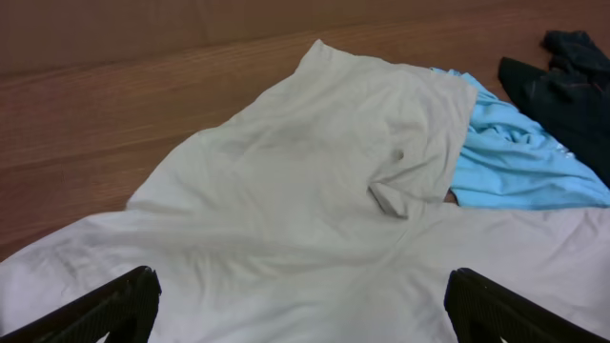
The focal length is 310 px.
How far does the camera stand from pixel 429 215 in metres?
0.347

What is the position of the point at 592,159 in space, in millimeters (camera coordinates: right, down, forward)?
(312, -11, 330)

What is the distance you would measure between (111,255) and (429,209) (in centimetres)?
34.3

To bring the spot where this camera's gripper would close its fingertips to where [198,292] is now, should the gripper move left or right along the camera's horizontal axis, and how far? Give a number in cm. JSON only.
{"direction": "left", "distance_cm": 10.5}

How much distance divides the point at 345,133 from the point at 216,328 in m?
0.254

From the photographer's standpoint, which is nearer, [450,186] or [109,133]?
[450,186]

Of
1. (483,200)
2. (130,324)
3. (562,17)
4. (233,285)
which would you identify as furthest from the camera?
(562,17)

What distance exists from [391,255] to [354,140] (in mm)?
141

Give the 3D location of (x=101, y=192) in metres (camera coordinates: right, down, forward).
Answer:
(-0.239, 0.027, 0.365)

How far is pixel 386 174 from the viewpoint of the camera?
359mm

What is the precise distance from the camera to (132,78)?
449mm

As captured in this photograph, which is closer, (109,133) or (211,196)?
(211,196)

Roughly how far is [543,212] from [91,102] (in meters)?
0.585

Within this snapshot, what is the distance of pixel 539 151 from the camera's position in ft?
1.088

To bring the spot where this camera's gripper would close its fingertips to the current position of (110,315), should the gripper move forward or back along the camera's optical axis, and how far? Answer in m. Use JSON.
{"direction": "back", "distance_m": 0.023}

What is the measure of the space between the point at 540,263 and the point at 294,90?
0.341m

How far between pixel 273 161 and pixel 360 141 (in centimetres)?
11.0

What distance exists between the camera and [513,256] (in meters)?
0.320

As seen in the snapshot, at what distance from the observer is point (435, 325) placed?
11.65 inches

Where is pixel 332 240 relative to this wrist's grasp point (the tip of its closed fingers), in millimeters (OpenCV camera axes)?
(33, 41, 241)

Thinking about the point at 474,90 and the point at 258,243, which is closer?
the point at 258,243

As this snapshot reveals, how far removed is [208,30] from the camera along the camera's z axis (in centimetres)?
45.2

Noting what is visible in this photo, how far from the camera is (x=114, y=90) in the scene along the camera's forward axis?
439 mm

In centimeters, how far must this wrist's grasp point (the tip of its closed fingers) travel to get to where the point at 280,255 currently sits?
24.1

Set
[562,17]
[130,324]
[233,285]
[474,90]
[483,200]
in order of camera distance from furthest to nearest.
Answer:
[562,17]
[474,90]
[483,200]
[233,285]
[130,324]

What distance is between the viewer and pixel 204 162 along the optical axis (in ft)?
1.235

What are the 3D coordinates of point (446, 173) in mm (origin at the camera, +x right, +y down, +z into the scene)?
(164, 4, 350)
